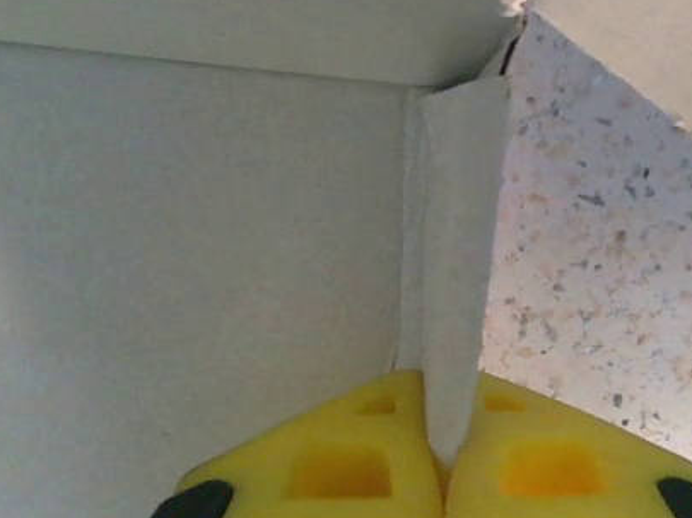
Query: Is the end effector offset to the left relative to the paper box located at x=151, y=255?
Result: Nope.
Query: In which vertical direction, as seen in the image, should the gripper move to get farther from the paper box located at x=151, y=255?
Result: Down.
